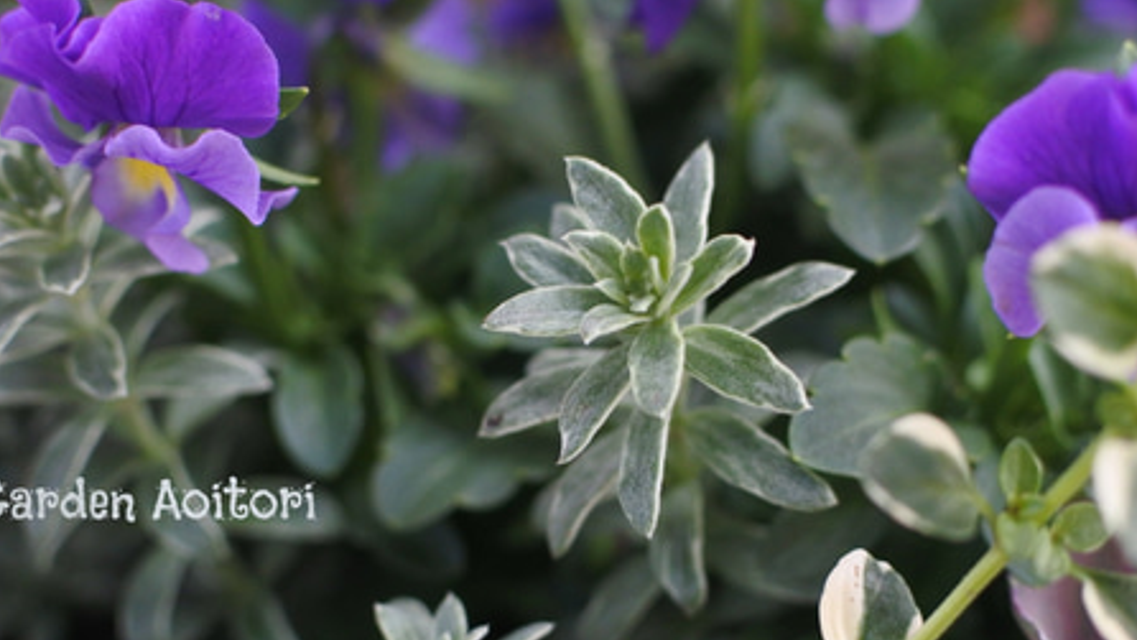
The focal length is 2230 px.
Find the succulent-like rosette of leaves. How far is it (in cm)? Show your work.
Location: (656, 340)
Opposite edges: (569, 161), (778, 503)
Apparent span = √((778 − 569)² + (503 − 161)²) = 401 px
Real span ≈ 4.7 cm
Distance = focal length × real span / apparent span = 2230 × 4.7 / 401 = 26.1 cm
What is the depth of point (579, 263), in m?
0.27
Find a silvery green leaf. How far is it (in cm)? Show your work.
Location: (753, 462)
Opposite edges: (687, 419), (829, 506)
Apparent span = √((829 − 687)² + (506 − 419)²) = 167 px
Real span ≈ 2.1 cm
Distance = focal length × real span / apparent span = 2230 × 2.1 / 167 = 28.0 cm
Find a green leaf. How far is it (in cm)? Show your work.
Location: (873, 177)
Opposite edges: (783, 123), (936, 218)
Apparent span = √((936 − 783)² + (218 − 123)²) = 180 px
Real span ≈ 2.6 cm
Distance = focal length × real span / apparent span = 2230 × 2.6 / 180 = 32.2 cm
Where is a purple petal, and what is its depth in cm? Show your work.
Location: (179, 67)
Opposite edges: (82, 57), (276, 80)
Apparent span = √((276 − 82)² + (80 − 57)²) = 195 px
Real span ≈ 2.2 cm
Distance = focal length × real span / apparent span = 2230 × 2.2 / 195 = 25.2 cm
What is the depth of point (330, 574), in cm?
35.4
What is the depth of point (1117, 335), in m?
0.22
